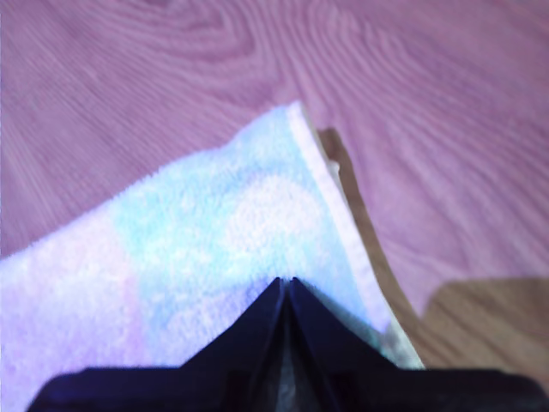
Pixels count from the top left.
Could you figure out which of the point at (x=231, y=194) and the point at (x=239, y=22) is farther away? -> the point at (x=239, y=22)
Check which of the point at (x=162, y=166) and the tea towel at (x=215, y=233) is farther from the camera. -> the point at (x=162, y=166)
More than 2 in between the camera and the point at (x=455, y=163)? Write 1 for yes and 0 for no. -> 1
